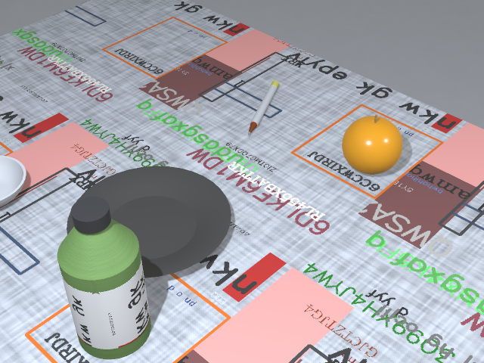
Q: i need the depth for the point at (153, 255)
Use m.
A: ~0.715 m.
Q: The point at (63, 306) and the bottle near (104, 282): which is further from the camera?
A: The point at (63, 306).
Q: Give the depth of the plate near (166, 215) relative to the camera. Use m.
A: ~0.762 m.
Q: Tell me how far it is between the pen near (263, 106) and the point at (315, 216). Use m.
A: ~0.210 m.
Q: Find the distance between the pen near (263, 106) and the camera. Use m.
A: ~0.913 m.
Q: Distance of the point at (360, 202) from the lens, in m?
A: ~0.780 m.
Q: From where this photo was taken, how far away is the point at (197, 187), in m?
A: ~0.784 m.
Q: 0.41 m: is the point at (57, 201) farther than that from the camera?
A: Yes.
